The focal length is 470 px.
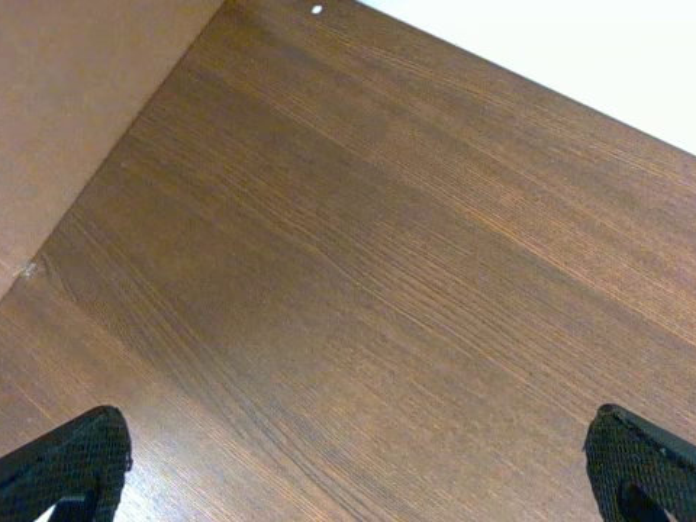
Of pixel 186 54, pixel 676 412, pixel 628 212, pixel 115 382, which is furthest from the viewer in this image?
pixel 186 54

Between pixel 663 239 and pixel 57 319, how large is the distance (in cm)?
57.7

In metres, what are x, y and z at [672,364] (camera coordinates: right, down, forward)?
(0.260, 0.083, 0.365)

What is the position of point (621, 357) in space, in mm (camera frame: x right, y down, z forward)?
(223, 79, 373)

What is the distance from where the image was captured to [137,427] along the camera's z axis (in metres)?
0.44

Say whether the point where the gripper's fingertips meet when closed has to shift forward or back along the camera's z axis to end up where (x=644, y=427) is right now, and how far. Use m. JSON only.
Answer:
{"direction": "back", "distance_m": 0.017}

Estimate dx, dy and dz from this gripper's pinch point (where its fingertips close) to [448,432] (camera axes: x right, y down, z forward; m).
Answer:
(0.081, 0.108, 0.291)

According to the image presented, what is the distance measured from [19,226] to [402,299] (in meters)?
0.39

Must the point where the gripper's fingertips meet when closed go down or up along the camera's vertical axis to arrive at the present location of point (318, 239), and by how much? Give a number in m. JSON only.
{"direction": "up", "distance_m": 0.054}

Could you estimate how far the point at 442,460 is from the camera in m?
0.38

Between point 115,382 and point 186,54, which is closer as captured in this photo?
point 115,382

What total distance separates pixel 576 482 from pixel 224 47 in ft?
1.79

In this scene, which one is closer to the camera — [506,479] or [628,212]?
[506,479]

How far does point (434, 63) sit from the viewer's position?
471 millimetres

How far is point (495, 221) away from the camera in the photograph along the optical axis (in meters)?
0.42

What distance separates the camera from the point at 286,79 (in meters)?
0.50

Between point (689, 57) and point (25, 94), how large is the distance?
1.791 ft

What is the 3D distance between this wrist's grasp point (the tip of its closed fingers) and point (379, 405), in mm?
321

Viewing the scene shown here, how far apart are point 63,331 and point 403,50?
44.8cm

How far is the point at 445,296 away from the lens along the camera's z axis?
413 millimetres

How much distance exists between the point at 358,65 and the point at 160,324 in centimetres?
32.7

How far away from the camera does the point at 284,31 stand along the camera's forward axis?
0.52 metres

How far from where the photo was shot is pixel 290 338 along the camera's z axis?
0.43 metres

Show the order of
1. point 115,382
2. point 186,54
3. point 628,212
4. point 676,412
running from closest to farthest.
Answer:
point 676,412 < point 628,212 < point 115,382 < point 186,54

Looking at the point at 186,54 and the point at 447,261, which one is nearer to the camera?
the point at 447,261

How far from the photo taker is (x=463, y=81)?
46.0 centimetres

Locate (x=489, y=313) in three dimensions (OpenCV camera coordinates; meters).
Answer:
(0.122, 0.046, 0.402)
